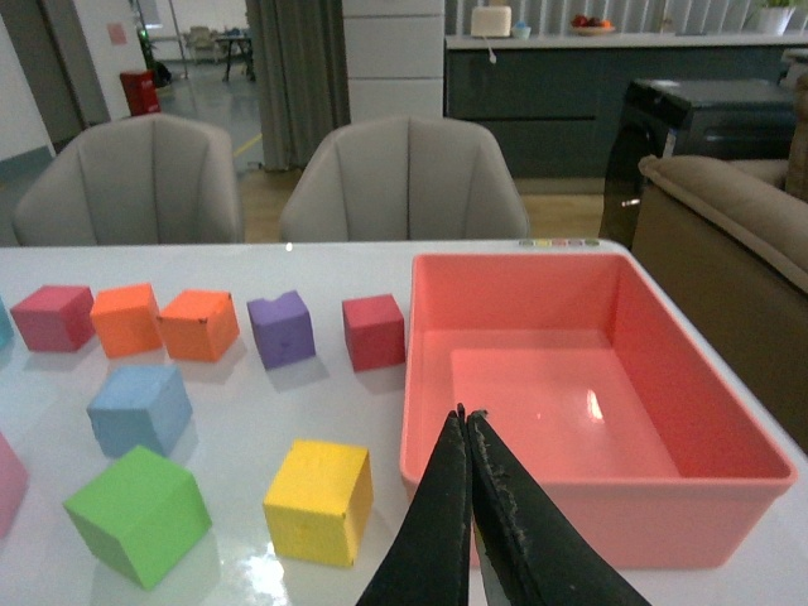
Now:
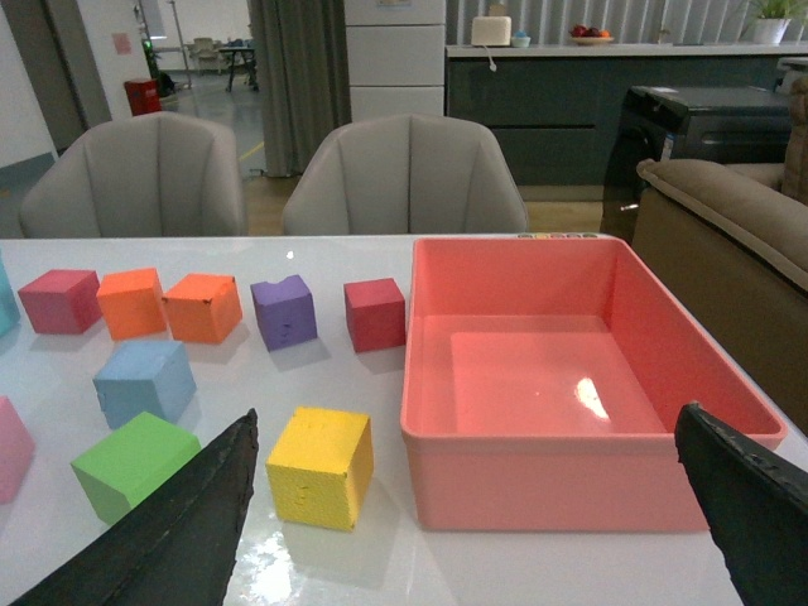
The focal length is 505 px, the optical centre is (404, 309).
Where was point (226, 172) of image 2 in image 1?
[222, 177]
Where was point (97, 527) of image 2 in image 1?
[93, 563]
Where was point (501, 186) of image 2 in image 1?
[502, 190]
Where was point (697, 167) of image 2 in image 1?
[700, 164]
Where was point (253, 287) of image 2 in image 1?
[249, 304]
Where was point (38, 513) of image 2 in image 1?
[32, 549]
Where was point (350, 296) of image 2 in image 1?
[348, 314]
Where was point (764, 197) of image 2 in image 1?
[768, 197]
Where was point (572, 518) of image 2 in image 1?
hidden
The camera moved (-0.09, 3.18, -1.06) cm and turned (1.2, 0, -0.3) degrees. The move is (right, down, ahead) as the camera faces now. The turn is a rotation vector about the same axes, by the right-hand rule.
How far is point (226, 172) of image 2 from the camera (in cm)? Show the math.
In image 1: (222, 177)
Lens distortion: small
Without the rotation = (222, 177) rotated by (-1.2, 0, 0.3) degrees = (224, 187)
Disparity in y = 187 - 172 = 15 px
Pixels from centre = 187 - 309 = -122 px
Depth = (focal length · move down - pixels from centre · move ahead) / disparity = (505 · 3.18 - (-122) · (-1.06)) / 15 = (1605.9 - 129.32) / 15 = 1476.58 / 15 = 98.4 cm
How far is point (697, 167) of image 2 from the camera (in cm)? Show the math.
In image 1: (700, 164)
Lens distortion: small
Without the rotation = (700, 164) rotated by (-1.2, 0, 0.3) degrees = (699, 177)
Disparity in y = 177 - 167 = 10 px
Pixels from centre = 177 - 309 = -132 px
Depth = (focal length · move down - pixels from centre · move ahead) / disparity = (505 · 3.18 - (-132) · (-1.06)) / 10 = (1605.9 - 139.92) / 10 = 1465.98 / 10 = 146.6 cm
